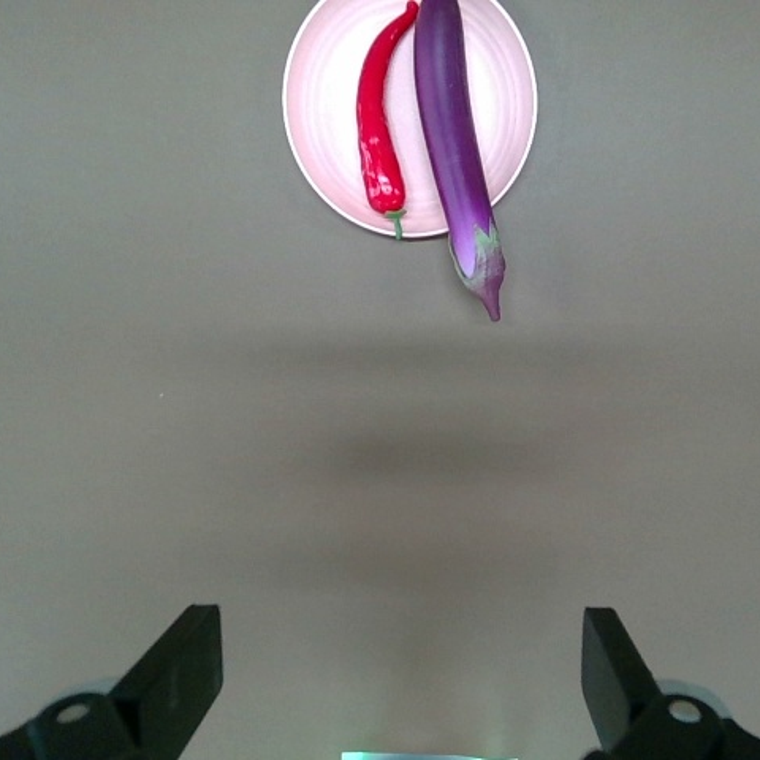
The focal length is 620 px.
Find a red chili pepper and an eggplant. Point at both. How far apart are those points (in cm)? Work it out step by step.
Red chili pepper: at (380, 165), depth: about 48.1 cm
Eggplant: at (440, 54), depth: about 43.8 cm
Offset across the image: about 8.0 cm
Depth offset = 48.1 - 43.8 = 4.3 cm
Straight-line distance = sqrt(offset across the image^2 + depth offset^2) = sqrt(8.0^2 + 4.3^2) = 9.1 cm
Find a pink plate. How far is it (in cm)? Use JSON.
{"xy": [334, 38], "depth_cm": 47.3}
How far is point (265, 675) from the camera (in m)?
0.625
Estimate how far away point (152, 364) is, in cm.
54.7
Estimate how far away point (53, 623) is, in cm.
61.2
